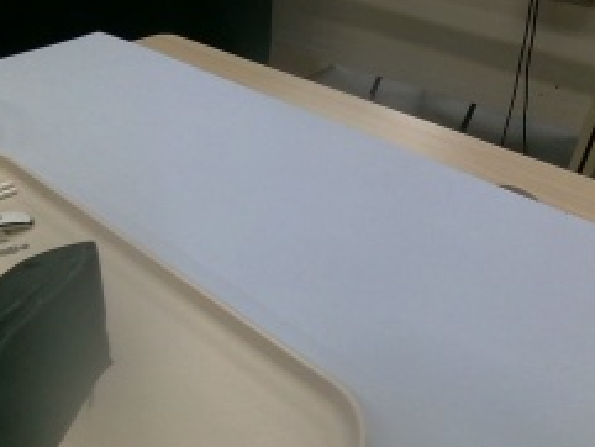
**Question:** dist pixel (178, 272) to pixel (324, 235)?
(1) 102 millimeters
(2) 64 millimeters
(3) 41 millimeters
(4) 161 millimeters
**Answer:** 1

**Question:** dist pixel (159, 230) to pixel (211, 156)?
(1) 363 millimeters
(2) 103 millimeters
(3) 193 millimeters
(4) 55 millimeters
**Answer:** 2

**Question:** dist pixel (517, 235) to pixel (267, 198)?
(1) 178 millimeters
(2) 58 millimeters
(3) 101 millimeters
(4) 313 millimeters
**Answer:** 1

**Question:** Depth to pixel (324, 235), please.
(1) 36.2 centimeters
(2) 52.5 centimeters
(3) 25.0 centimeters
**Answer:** 1

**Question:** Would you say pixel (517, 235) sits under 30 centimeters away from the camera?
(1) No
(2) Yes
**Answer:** 1

